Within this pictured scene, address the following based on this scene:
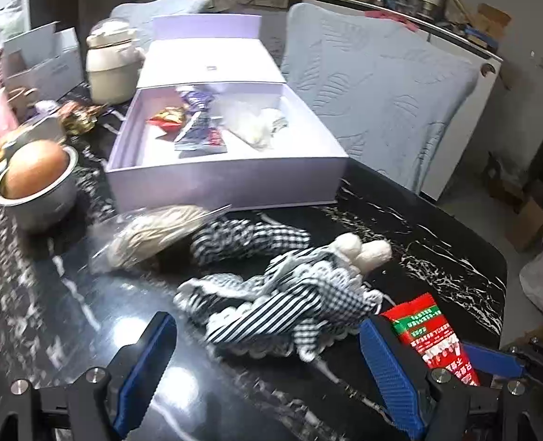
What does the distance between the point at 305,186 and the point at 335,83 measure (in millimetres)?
419

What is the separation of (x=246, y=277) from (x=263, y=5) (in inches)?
96.16

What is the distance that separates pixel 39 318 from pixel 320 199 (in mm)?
287

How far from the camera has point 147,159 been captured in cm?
32.0

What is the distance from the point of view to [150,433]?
0.129 m

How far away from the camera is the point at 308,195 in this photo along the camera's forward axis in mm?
288

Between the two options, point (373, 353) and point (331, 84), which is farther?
point (331, 84)

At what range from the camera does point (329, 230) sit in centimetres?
27.5

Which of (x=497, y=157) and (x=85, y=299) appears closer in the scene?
(x=85, y=299)

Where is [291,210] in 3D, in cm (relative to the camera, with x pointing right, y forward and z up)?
(2.0, 28.7, 1.0)

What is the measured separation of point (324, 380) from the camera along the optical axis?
0.561 feet

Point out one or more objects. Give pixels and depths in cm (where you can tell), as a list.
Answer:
- glossy black table [431, 240]: 28.5 cm
- crinkled clear plastic bag [154, 233]
- round metal bowl [41, 203]: 19.7 cm
- open lilac cardboard box [220, 177]: 24.7 cm
- shiny red packet [431, 337]: 16.4 cm
- soft toy [286, 302]: 15.7 cm

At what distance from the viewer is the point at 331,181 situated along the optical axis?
0.283 metres

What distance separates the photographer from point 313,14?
21.41 inches

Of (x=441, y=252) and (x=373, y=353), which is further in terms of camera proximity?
(x=441, y=252)

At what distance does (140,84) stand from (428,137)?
0.533m

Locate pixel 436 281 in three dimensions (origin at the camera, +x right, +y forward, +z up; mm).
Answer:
(162, 244, -57)

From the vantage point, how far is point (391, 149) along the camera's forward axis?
0.552 meters
